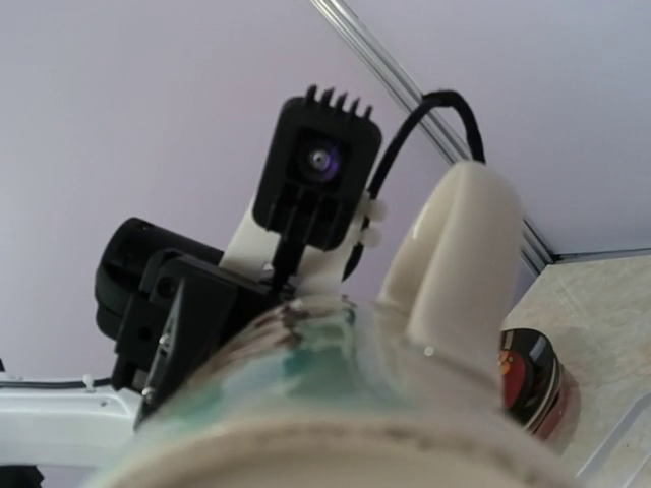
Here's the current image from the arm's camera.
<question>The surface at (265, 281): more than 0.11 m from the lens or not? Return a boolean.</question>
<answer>true</answer>
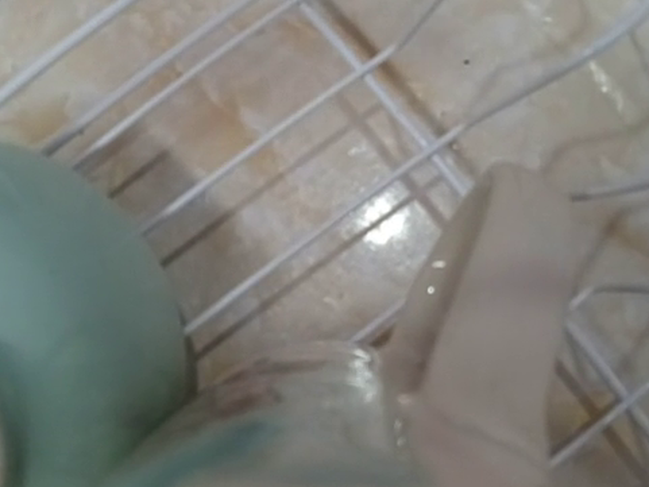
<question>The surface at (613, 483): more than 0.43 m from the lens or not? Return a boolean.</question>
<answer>false</answer>
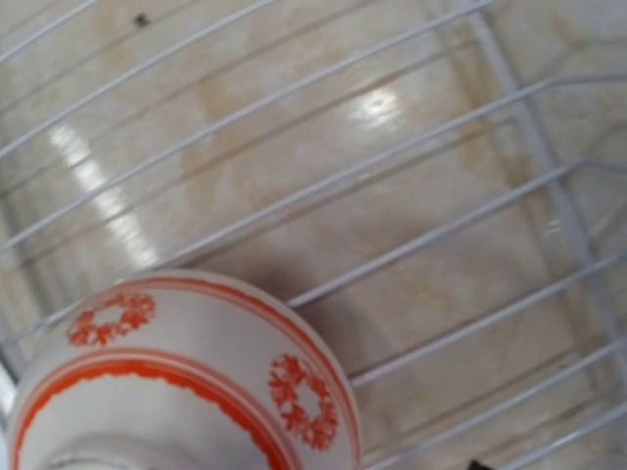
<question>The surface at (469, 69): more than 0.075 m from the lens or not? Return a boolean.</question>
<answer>true</answer>
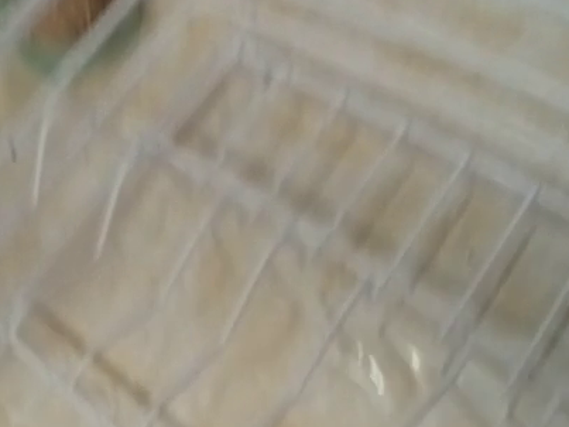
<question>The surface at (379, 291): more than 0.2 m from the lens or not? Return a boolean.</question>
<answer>true</answer>
